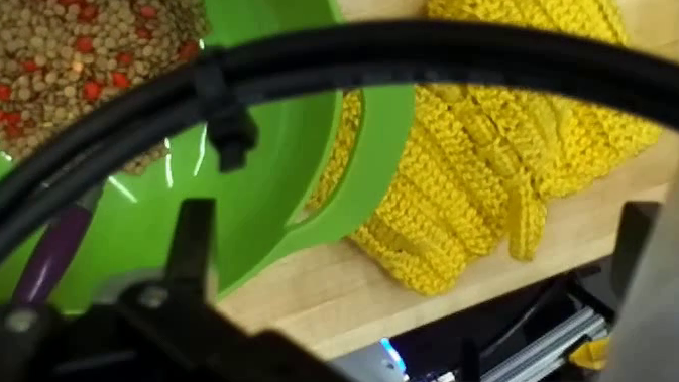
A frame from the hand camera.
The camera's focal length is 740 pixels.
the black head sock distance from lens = Can't see any black head sock.
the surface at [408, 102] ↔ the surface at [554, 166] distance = 6.1 in.
